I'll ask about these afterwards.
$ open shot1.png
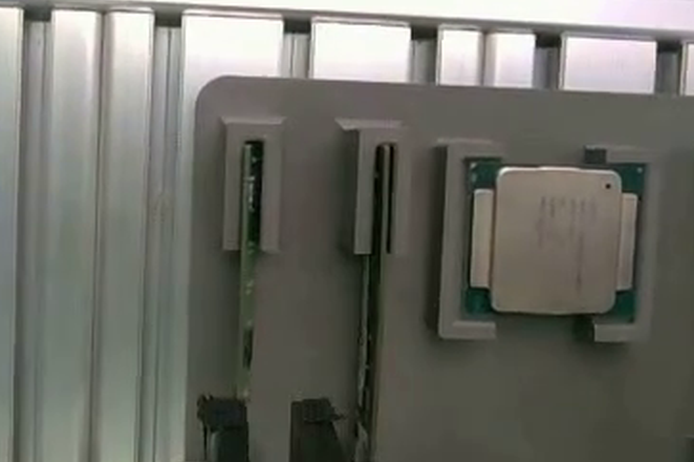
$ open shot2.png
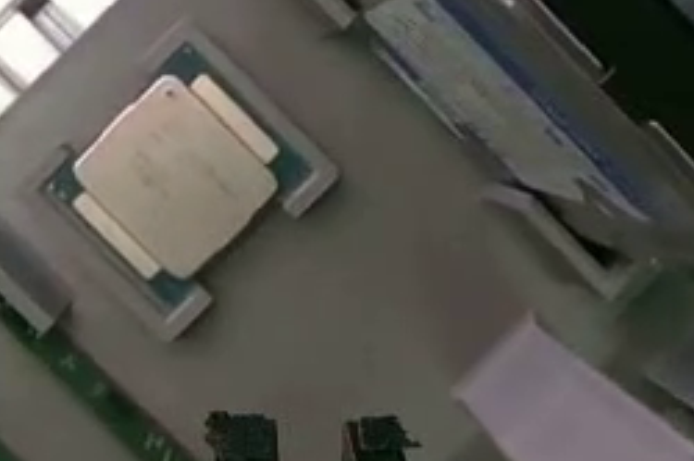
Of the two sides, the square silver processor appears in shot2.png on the left.
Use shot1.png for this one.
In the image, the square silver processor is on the right.
